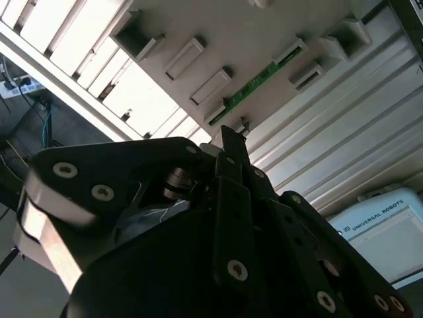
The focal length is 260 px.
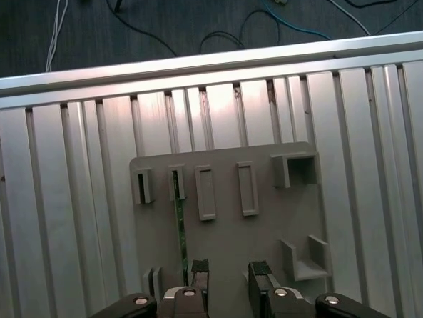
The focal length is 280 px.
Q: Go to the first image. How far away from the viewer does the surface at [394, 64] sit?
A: 31.3 cm
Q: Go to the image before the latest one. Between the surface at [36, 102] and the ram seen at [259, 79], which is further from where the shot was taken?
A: the surface at [36, 102]
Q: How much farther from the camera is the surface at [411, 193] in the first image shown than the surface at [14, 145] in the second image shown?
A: 5.0 cm
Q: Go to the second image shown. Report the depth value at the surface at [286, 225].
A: 31.8 cm
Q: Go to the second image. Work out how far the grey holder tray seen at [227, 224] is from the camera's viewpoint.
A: 31.5 cm
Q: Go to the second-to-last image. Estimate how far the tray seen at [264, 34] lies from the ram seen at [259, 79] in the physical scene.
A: 5.0 cm
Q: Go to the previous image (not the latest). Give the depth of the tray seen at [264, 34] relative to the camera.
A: 29.6 cm
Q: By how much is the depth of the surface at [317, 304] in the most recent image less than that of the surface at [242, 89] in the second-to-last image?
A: 21.4 cm
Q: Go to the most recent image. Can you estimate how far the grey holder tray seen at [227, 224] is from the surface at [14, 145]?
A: 25.7 cm
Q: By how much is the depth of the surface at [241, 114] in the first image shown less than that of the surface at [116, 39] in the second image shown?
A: 81.2 cm
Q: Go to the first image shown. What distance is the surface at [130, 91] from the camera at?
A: 34.4 cm
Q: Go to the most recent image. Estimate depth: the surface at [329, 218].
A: 32.5 cm
